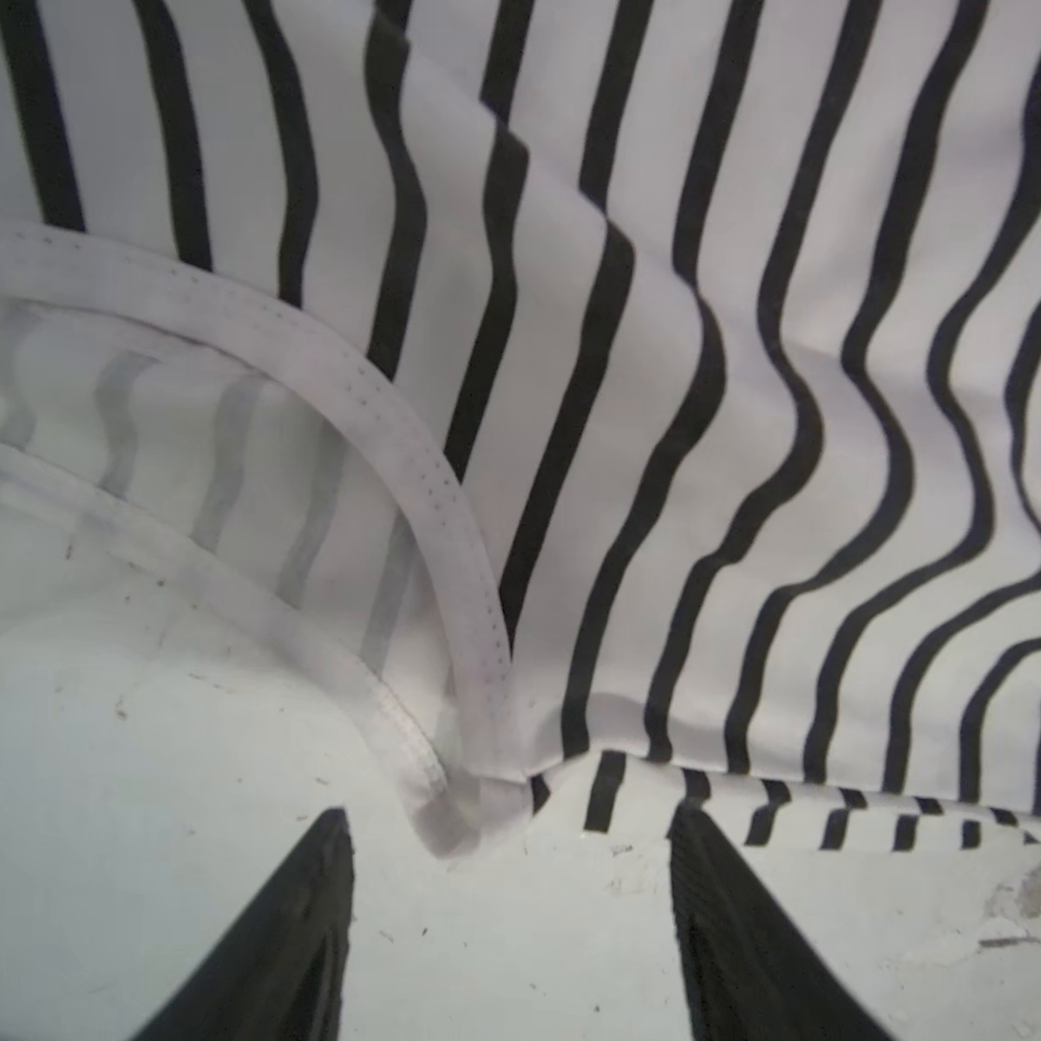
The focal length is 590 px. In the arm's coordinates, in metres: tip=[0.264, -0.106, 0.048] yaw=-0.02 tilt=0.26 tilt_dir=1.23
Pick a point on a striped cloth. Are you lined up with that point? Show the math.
Striped cloth: at (784, 359)
Spot straight below the gripper: (501, 734)
Offset right in the image ≈ 0.054 m
Offset up in the image ≈ 0.072 m
Image right, in the arm's axes = (cos(yaw), sin(yaw)) = (cos(-0.02), sin(-0.02)) = (1.000, -0.020)
Image up, in the arm's axes = (-sin(yaw), cos(yaw)) = (0.020, 1.000)
Move = offset right × image right + offset up × image up = 0.054 × (1.000, -0.020) + 0.072 × (0.020, 1.000) = (0.055, 0.071) m
Target = tip + move = (0.264, -0.106) + (0.055, 0.071) = (0.319, -0.035) m
Length of the move = √(0.055² + 0.071²) = 0.090 m
Lined up (within 0.02 m)? 0.090 ≥ 0.02, so no
